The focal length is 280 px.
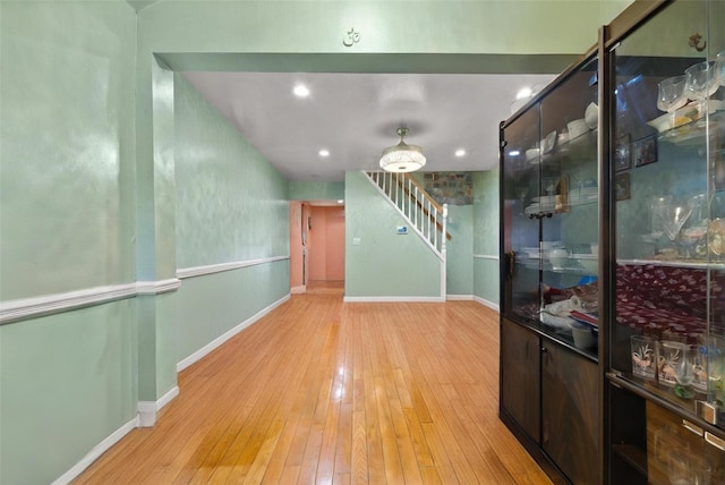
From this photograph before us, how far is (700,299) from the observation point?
1.04 m

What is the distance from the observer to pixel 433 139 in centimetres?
402

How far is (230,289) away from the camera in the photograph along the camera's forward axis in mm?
3510

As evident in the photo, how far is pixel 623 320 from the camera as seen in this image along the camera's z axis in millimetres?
1142

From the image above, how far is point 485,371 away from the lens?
8.53ft

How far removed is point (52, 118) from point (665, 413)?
2.79m

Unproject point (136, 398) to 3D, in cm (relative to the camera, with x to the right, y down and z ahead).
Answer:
(-144, 99, 181)

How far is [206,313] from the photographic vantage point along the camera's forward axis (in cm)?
298

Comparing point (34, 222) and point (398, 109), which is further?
point (398, 109)

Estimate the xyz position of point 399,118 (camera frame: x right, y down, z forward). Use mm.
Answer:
(426, -1437, 3283)

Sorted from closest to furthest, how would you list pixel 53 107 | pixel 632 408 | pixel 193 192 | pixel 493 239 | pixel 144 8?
pixel 632 408, pixel 53 107, pixel 144 8, pixel 193 192, pixel 493 239

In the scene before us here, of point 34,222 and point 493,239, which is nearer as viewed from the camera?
point 34,222

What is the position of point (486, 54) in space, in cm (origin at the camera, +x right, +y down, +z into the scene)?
(76, -115, 174)

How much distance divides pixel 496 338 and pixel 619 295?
104 inches

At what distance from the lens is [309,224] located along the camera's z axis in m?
8.68

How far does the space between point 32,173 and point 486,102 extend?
3391 millimetres

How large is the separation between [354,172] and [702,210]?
16.3 feet

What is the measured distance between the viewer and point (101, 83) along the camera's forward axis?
1565 mm

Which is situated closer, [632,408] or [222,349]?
[632,408]

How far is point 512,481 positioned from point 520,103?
2.28 meters

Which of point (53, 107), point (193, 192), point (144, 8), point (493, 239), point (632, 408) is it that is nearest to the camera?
point (632, 408)

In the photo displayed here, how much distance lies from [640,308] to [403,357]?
2.11 metres

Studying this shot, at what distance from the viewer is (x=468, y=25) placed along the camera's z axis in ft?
5.66
